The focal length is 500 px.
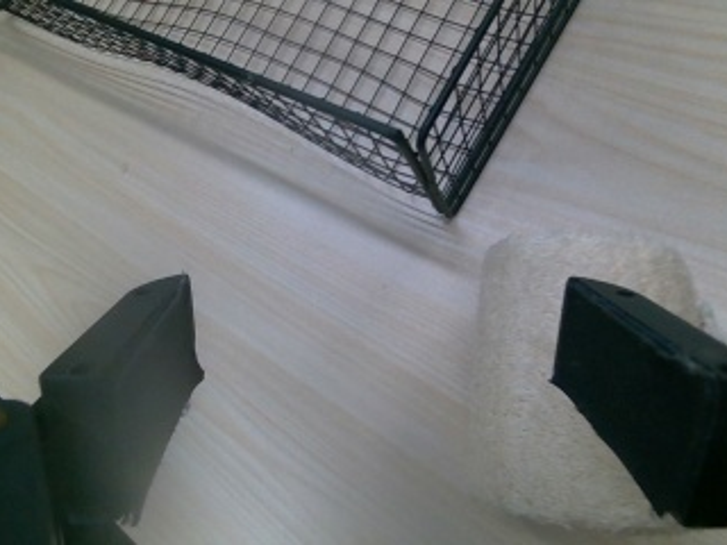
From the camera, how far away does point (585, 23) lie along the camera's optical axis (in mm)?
209

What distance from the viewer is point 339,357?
21.3 centimetres

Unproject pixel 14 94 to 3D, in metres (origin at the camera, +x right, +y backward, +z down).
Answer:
(-0.240, -0.322, -0.123)

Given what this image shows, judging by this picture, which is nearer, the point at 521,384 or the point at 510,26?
the point at 521,384

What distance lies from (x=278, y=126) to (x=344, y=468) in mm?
165

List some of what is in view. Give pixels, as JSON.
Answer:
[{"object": "block", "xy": [541, 375]}]

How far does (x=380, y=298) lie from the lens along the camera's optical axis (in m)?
0.213

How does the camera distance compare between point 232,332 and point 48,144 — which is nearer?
point 232,332

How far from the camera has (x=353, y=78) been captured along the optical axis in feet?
0.780

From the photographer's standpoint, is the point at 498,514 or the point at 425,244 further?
the point at 425,244

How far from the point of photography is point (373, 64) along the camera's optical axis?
0.236 m

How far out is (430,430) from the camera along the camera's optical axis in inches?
7.72

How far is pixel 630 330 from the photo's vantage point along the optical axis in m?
0.079

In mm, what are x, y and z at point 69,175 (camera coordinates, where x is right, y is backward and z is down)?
(-179, -289, -59)

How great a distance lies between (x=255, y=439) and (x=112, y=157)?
184 millimetres

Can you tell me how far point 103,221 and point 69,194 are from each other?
37 millimetres

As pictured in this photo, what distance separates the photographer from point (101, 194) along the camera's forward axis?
0.909 ft

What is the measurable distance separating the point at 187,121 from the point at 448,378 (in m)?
0.194
